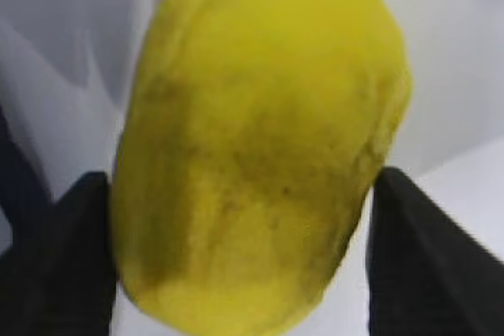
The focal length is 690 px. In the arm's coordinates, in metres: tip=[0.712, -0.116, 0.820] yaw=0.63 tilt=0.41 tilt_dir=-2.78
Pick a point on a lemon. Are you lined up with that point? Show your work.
Lemon: at (259, 142)
Going straight down, the gripper lands at: (235, 217)
Offset right in the image ≈ 0.008 m
Offset up in the image ≈ 0.021 m
Image right, in the arm's axes = (cos(yaw), sin(yaw)) = (cos(0.63), sin(0.63)) = (0.808, 0.589)
Image up, in the arm's axes = (-sin(yaw), cos(yaw)) = (-0.589, 0.808)
Move = offset right × image right + offset up × image up = 0.008 × (0.808, 0.589) + 0.021 × (-0.589, 0.808) = (-0.006, 0.022) m
Goal = tip + move = (0.712, -0.116) + (-0.006, 0.022) = (0.706, -0.094) m
Distance to move = √((-0.006)² + 0.022²) = 0.023 m
Lined up (within 0.02 m)? 0.023 ≥ 0.02, so no
